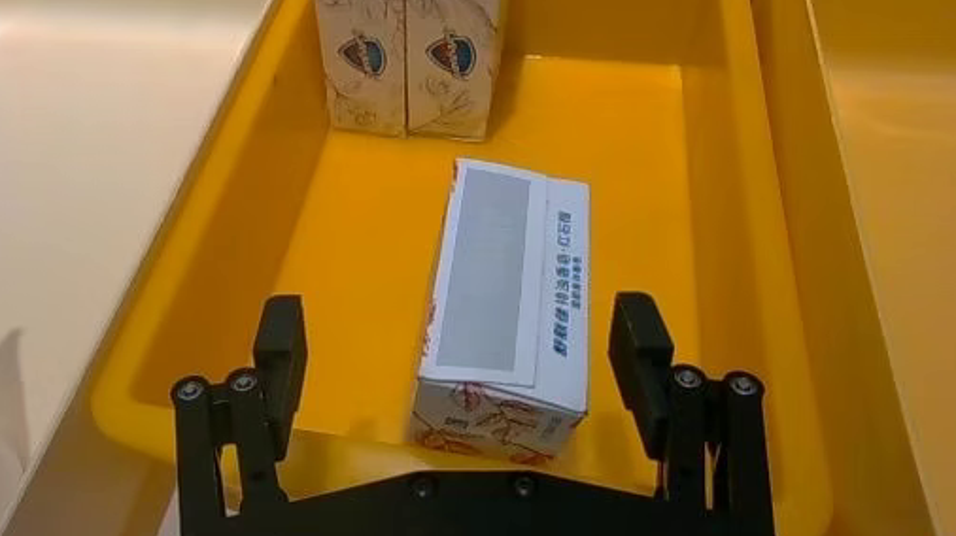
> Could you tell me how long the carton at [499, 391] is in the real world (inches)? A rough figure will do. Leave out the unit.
3
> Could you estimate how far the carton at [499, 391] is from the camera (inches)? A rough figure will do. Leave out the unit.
6
